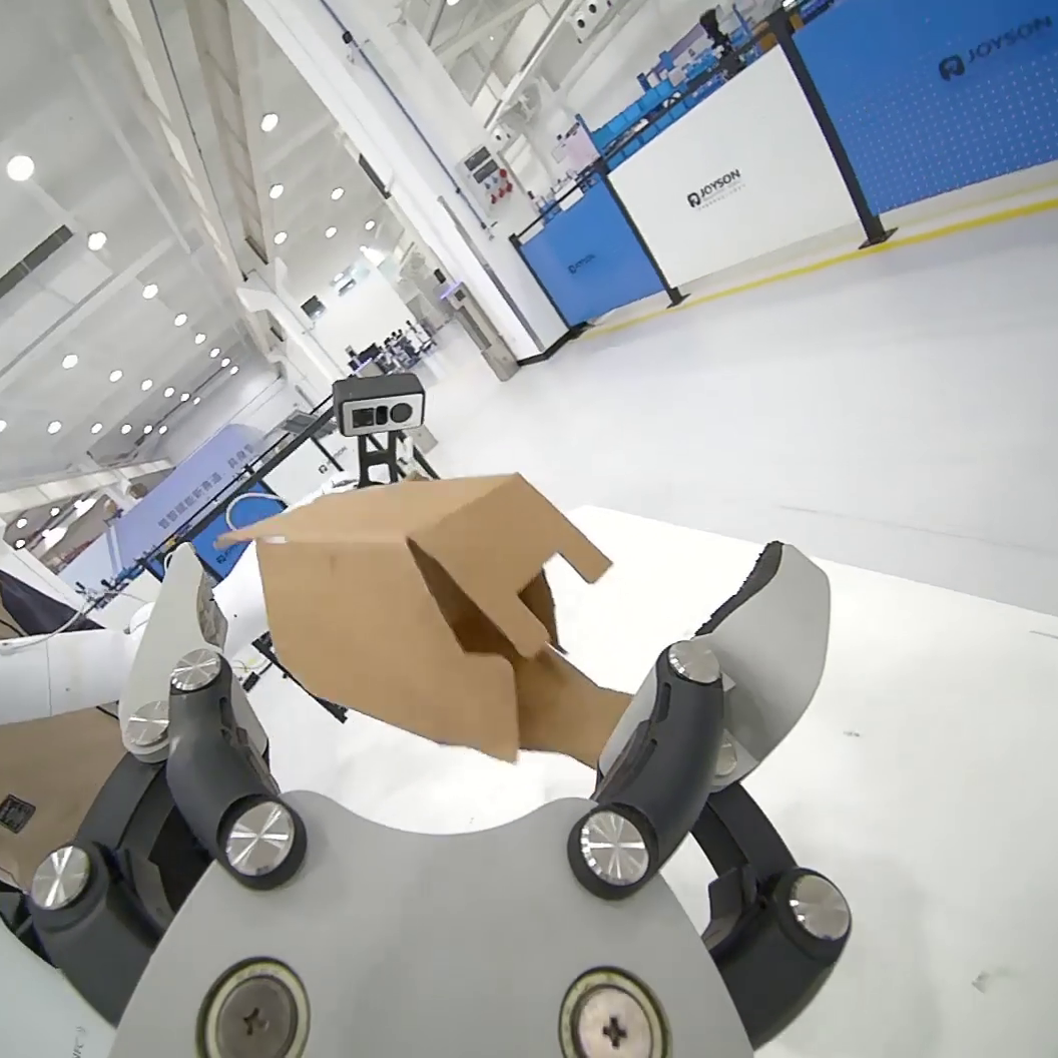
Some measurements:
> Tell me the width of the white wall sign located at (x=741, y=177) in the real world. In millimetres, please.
About 1005 millimetres.
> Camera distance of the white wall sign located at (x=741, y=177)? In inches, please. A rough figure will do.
About 92 inches.
